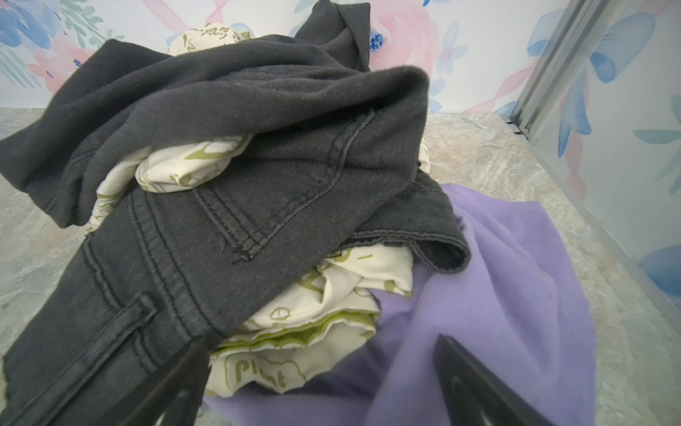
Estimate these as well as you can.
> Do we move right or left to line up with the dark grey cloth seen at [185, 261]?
left
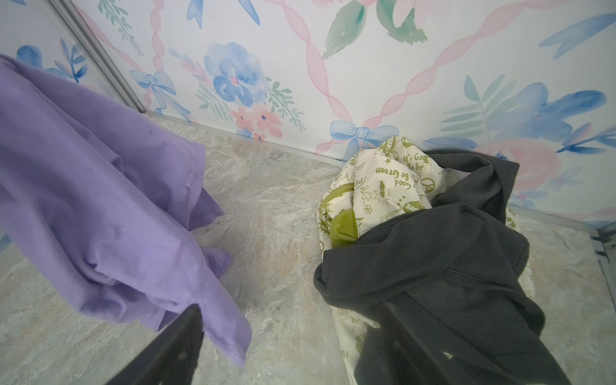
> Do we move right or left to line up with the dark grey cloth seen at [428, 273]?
right
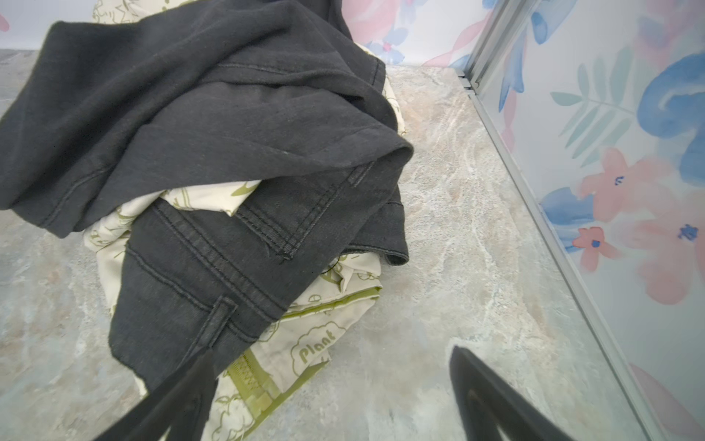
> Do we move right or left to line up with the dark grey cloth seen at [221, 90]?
left
